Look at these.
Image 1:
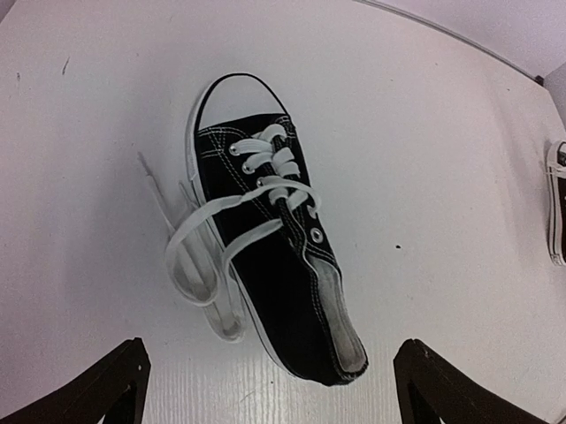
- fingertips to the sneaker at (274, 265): 10.3 cm
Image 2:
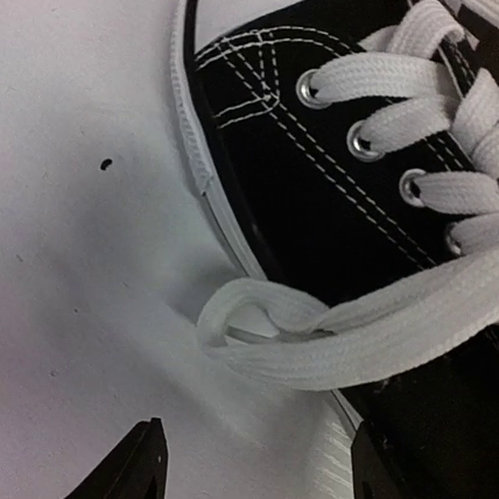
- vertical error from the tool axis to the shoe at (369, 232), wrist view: up 5.1 cm
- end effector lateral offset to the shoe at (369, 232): right 2.3 cm
